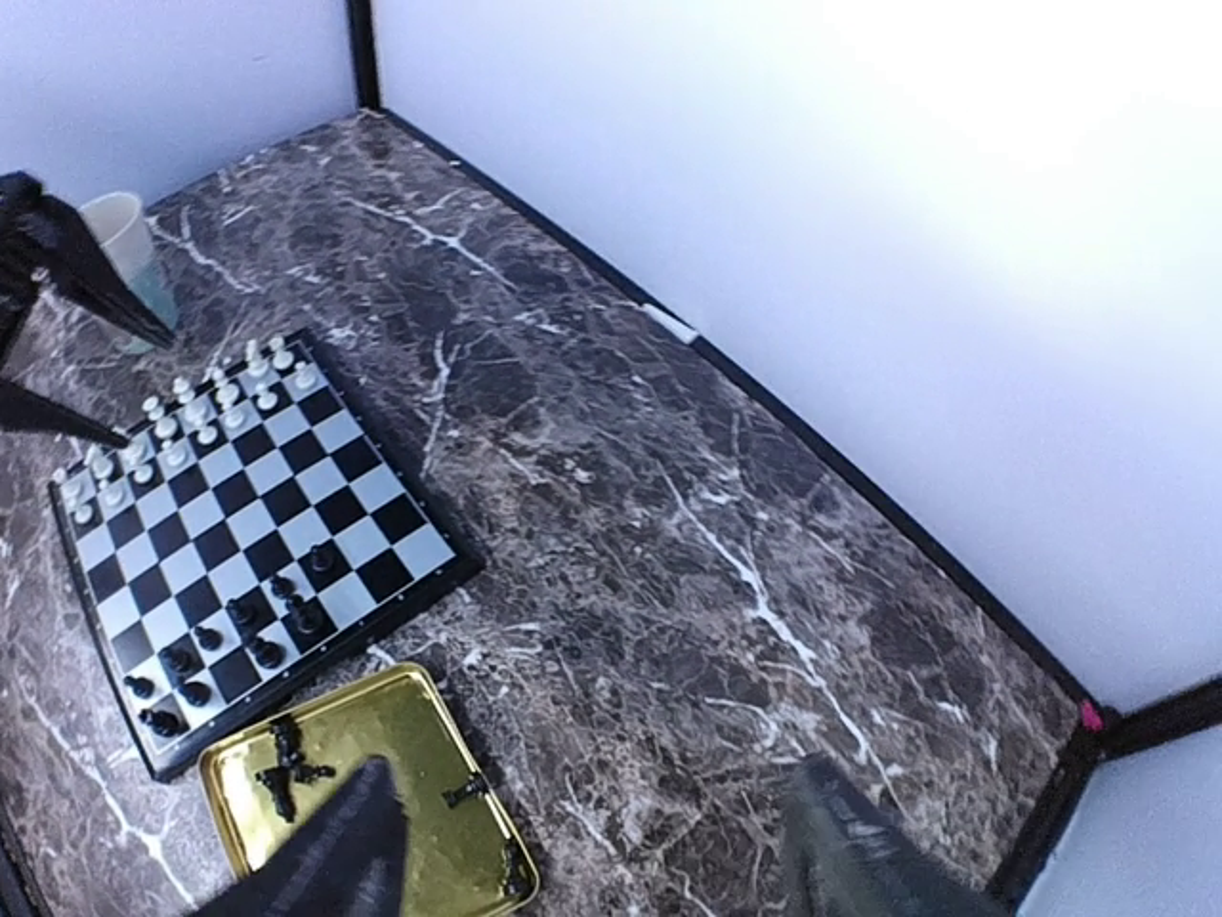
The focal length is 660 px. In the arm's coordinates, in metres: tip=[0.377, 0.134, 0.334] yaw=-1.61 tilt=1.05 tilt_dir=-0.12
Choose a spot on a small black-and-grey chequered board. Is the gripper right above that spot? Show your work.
Small black-and-grey chequered board: at (294, 478)
Where the gripper would land: (530, 836)
Error right in the picture ≈ -0.189 m
Error up in the picture ≈ 0.239 m
Picture right, in the arm's axes = (cos(yaw), sin(yaw)) = (cos(-1.61), sin(-1.61)) = (-0.039, -0.999)
Picture up, in the arm's axes = (-sin(yaw), cos(yaw)) = (0.999, -0.039)
Move = error right × picture right + error up × picture up = -0.189 × (-0.039, -0.999) + 0.239 × (0.999, -0.039) = (0.246, 0.179) m
Goal = tip + move = (0.377, 0.134) + (0.246, 0.179) = (0.623, 0.313) m
Distance to move = √(0.246² + 0.179²) = 0.304 m
Lined up (within 0.02 m)? 0.304 ≥ 0.02, so no
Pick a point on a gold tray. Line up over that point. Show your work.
Gold tray: at (388, 715)
Where the gripper would land: (530, 836)
Error right in the picture ≈ -0.094 m
Error up in the picture ≈ 0.073 m
Picture right, in the arm's axes = (cos(yaw), sin(yaw)) = (cos(-1.61), sin(-1.61)) = (-0.039, -0.999)
Picture up, in the arm's axes = (-sin(yaw), cos(yaw)) = (0.999, -0.039)
Move = error right × picture right + error up × picture up = -0.094 × (-0.039, -0.999) + 0.073 × (0.999, -0.039) = (0.077, 0.091) m
Goal = tip + move = (0.377, 0.134) + (0.077, 0.091) = (0.454, 0.225) m
Distance to move = √(0.077² + 0.091²) = 0.119 m
Lined up to begin with (within 0.02 m)? 0.119 ≥ 0.02, so no
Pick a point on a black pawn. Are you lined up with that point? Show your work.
Black pawn: at (197, 692)
Where the gripper would land: (530, 836)
Error right in the picture ≈ -0.225 m
Error up in the picture ≈ 0.067 m
Picture right, in the arm's axes = (cos(yaw), sin(yaw)) = (cos(-1.61), sin(-1.61)) = (-0.039, -0.999)
Picture up, in the arm's axes = (-sin(yaw), cos(yaw)) = (0.999, -0.039)
Move = error right × picture right + error up × picture up = -0.225 × (-0.039, -0.999) + 0.067 × (0.999, -0.039) = (0.076, 0.222) m
Goal = tip + move = (0.377, 0.134) + (0.076, 0.222) = (0.453, 0.356) m
Distance to move = √(0.076² + 0.222²) = 0.235 m
Lined up (within 0.02 m)? 0.235 ≥ 0.02, so no
